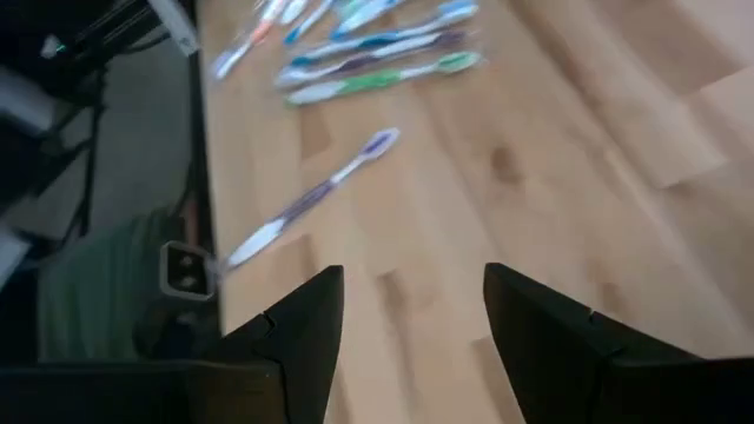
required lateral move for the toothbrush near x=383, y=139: Left
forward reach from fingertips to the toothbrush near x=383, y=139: 0.22 metres
